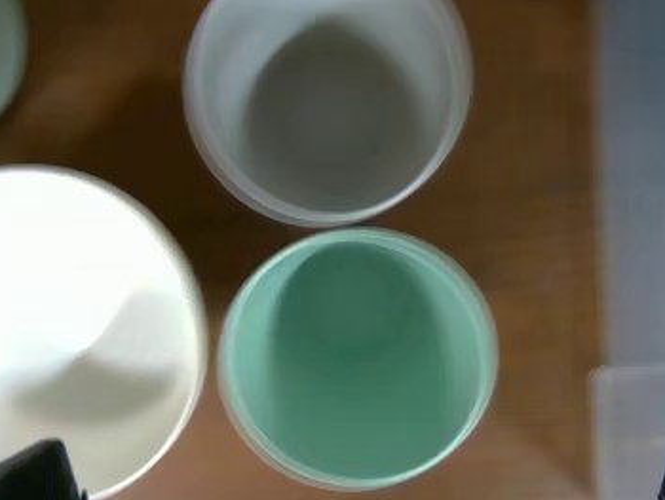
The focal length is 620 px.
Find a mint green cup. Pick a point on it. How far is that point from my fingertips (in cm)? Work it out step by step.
Where the fingertips would meet: at (373, 471), depth: about 9.5 cm
Mint green cup: at (358, 339), depth: about 25.9 cm
Forward = object depth - fingertip depth = 25.9 - 9.5 = 16.4 cm
Right of the fingertips: about -0.8 cm
Down from the fingertips: about 0.2 cm
Total distance = sqrt(forward^2 + right^2 + down^2) = sqrt(16.4^2 + (-0.8)^2 + 0.2^2) = 16.4 cm
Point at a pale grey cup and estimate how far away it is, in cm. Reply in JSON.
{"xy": [327, 59], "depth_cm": 24.8}
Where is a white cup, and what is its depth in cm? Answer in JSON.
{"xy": [27, 324], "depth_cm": 25.3}
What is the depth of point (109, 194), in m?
0.20
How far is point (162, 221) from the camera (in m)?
0.26
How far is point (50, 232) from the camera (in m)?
0.24
